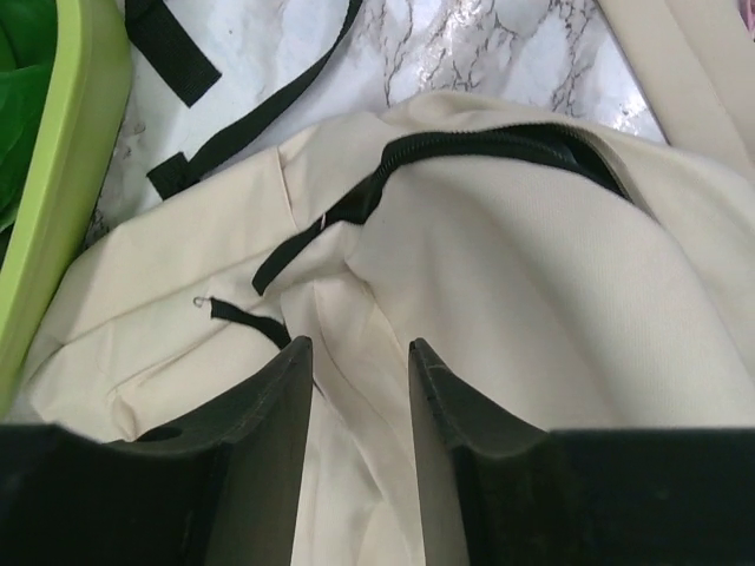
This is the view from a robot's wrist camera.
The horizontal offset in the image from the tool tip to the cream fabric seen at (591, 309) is 2.6 in to the right.
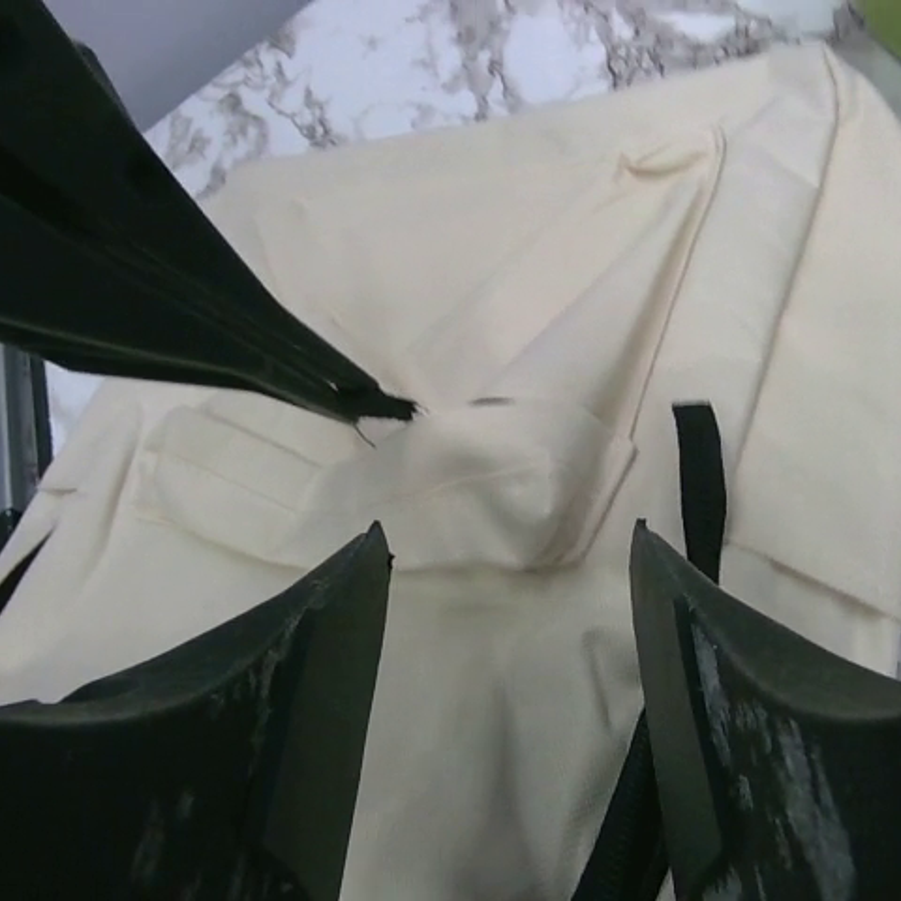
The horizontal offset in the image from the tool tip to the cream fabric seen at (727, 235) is 2.7 in to the right.
